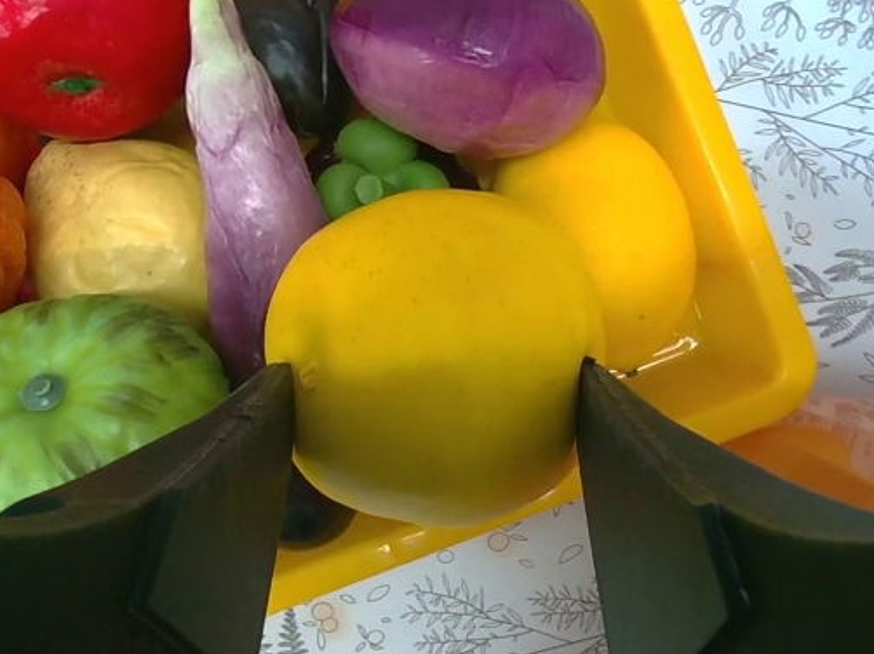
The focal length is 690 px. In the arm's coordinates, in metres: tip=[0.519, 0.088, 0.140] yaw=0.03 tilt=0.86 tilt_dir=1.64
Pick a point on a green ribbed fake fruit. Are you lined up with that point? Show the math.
Green ribbed fake fruit: at (54, 388)
Where the gripper would land if lowered vertically: (438, 380)
Offset right in the image: about -0.087 m
Offset up in the image: about -0.002 m
Image right, in the arm's axes = (cos(yaw), sin(yaw)) = (cos(0.03), sin(0.03)) = (1.000, 0.030)
Image up, in the arm's axes = (-sin(yaw), cos(yaw)) = (-0.030, 1.000)
Move = offset right * image right + offset up * image up = -0.087 * (1.000, 0.030) + (-0.002) * (-0.030, 1.000) = (-0.087, -0.005) m
New position = tip + move = (0.519, 0.088) + (-0.087, -0.005) = (0.432, 0.083) m
Distance to move = sqrt((-0.087)^2 + (-0.005)^2) = 0.087 m
Lined up (within 0.02 m)? 0.087 >= 0.02, so no
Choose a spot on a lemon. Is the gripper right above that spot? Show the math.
Lemon: at (434, 324)
Where the gripper would land if lowered vertically: (438, 380)
Offset right in the image: about -0.001 m
Offset up in the image: about 0.014 m
Image right, in the arm's axes = (cos(yaw), sin(yaw)) = (cos(0.03), sin(0.03)) = (1.000, 0.030)
Image up, in the arm's axes = (-sin(yaw), cos(yaw)) = (-0.030, 1.000)
Move = offset right * image right + offset up * image up = -0.001 * (1.000, 0.030) + 0.014 * (-0.030, 1.000) = (-0.001, 0.014) m
New position = tip + move = (0.519, 0.088) + (-0.001, 0.014) = (0.518, 0.102) m
Distance to move = sqrt((-0.001)^2 + 0.014^2) = 0.014 m
Lined up (within 0.02 m)? 0.014 < 0.02, so yes
